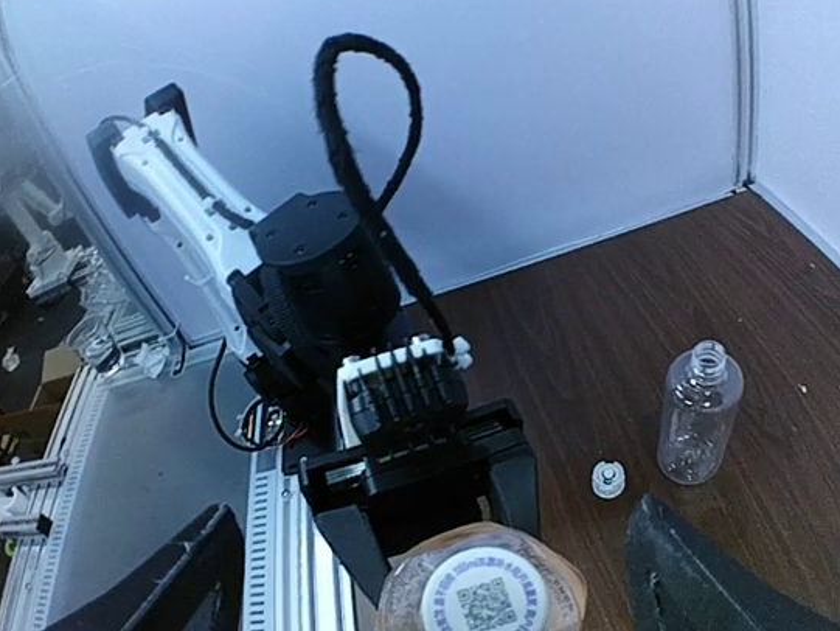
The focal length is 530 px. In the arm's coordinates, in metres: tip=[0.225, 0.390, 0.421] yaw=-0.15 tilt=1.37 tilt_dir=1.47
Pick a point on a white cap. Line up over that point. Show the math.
White cap: pixel (486, 586)
Going straight down, the gripper lands at: (466, 581)
Error right in the picture ~ 0.004 m
Error up in the picture ~ -0.002 m
Picture right, in the arm's axes = (cos(yaw), sin(yaw)) = (cos(-0.15), sin(-0.15)) = (0.989, -0.149)
Picture up, in the arm's axes = (-sin(yaw), cos(yaw)) = (0.149, 0.989)
Move = error right * picture right + error up * picture up = 0.004 * (0.989, -0.149) + (-0.002) * (0.149, 0.989) = (0.004, -0.003) m
Goal = tip + move = (0.225, 0.390) + (0.004, -0.003) = (0.229, 0.387) m
Distance to move = sqrt(0.004**2 + (-0.003)**2) = 0.005 m
Lined up already (within 0.02 m)? 0.005 < 0.02, so yes
